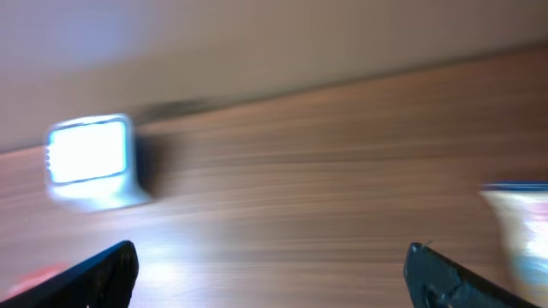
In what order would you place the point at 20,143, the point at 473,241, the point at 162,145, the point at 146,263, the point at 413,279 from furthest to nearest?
the point at 20,143, the point at 162,145, the point at 146,263, the point at 473,241, the point at 413,279

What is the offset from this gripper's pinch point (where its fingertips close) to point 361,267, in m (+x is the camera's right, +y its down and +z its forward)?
(0.101, 0.092, 0.213)

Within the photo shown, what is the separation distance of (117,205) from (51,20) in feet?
0.898

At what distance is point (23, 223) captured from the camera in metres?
0.504

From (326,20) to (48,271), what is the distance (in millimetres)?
558

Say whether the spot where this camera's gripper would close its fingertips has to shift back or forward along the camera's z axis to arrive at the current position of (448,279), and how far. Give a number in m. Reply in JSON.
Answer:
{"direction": "back", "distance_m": 0.022}

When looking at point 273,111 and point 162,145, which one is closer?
point 273,111

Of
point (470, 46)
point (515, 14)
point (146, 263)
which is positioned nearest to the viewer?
point (515, 14)

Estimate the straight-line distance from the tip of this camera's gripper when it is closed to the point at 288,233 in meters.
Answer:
0.263

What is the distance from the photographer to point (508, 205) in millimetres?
288

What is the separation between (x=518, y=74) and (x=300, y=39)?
0.270 m

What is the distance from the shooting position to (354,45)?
0.351 metres

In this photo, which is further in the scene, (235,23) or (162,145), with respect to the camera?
(162,145)

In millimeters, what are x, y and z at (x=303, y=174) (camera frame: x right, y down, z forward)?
(43, 29, 373)

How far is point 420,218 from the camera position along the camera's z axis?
309 millimetres

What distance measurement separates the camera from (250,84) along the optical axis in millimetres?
425

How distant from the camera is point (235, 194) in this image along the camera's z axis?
0.393 metres

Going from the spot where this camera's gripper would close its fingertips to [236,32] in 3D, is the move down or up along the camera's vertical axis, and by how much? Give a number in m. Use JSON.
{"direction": "up", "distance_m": 0.183}

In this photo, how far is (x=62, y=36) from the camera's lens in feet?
1.146

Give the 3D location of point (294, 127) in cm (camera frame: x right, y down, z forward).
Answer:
(3.3, -3.8, 40.7)

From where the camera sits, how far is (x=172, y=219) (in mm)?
409

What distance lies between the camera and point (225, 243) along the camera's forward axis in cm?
36.9

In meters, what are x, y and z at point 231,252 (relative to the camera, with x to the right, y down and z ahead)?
(-0.052, 0.129, 0.361)

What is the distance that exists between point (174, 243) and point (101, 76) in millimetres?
272

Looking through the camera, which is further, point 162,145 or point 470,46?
point 162,145

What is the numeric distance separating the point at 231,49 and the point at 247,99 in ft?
0.343

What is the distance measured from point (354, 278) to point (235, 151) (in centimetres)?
23.5
